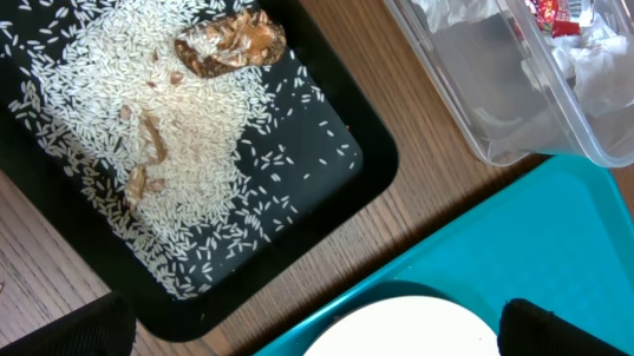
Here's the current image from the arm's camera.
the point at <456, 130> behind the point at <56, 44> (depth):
63 millimeters.
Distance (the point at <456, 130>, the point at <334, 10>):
128 millimeters.
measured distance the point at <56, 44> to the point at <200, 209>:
133 millimeters.
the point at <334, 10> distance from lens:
271 millimeters.
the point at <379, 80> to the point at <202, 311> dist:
202 millimeters.
